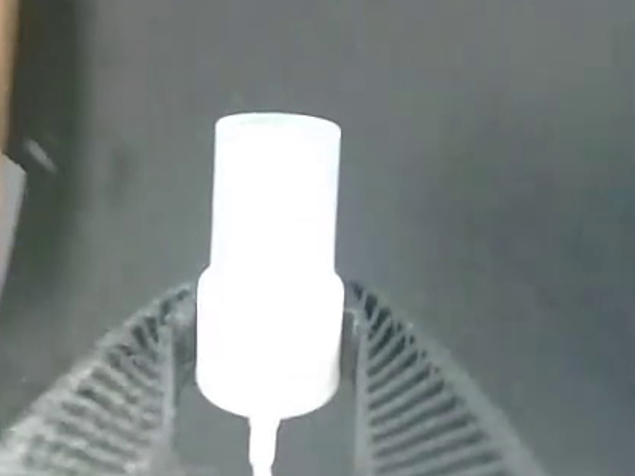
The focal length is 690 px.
From where the camera is, is the spot at pixel 255,94 the more distant one compared to the spot at pixel 244,273? (yes/no) Yes
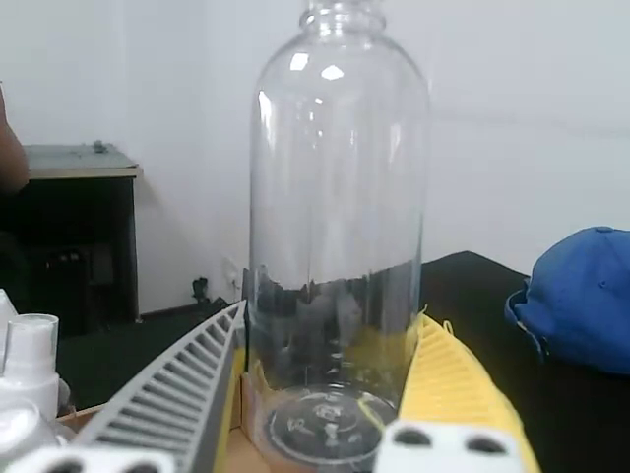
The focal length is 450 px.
From where the camera is, is the spot at pixel 183,284 the more distant one compared to the spot at pixel 569,198? (yes/no) Yes
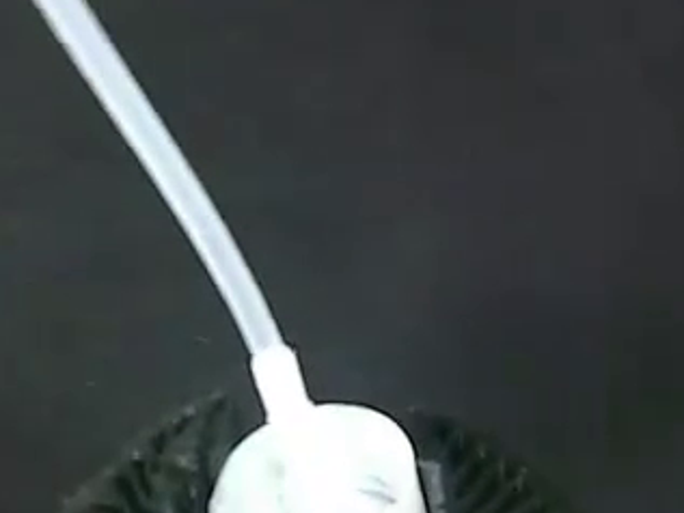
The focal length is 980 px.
From where the camera is, is the spot at pixel 167,82 the more distant one compared to the spot at pixel 534,348? (yes/no) No
